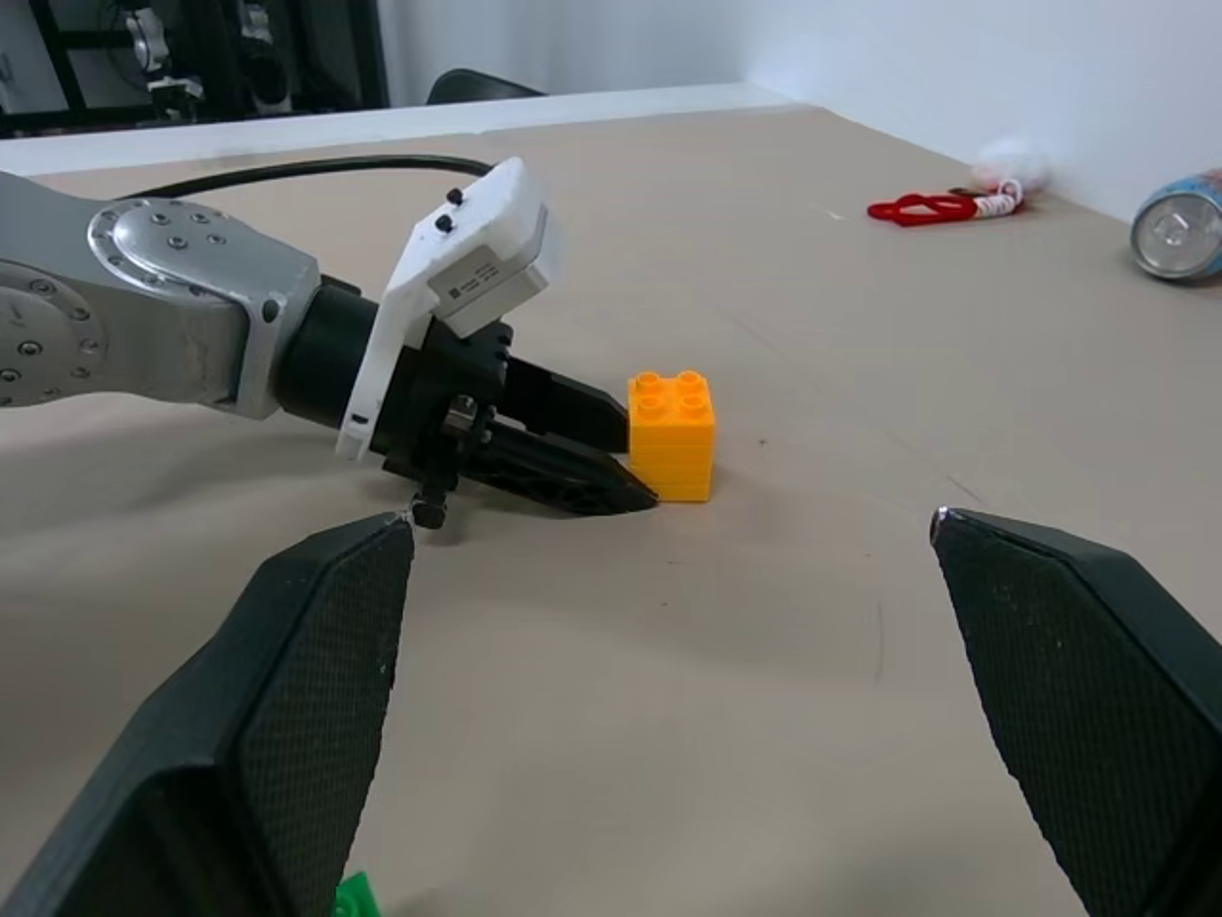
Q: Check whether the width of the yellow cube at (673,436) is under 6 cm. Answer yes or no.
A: Yes.
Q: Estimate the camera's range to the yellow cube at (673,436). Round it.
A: ~27 cm.
